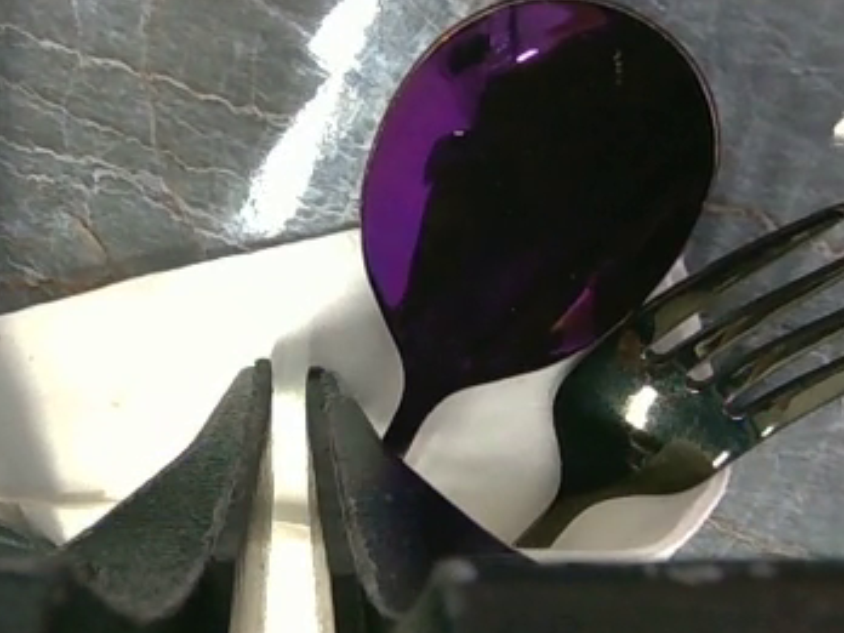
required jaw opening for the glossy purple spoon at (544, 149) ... 50 mm
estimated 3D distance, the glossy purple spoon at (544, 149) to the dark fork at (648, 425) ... 40 mm
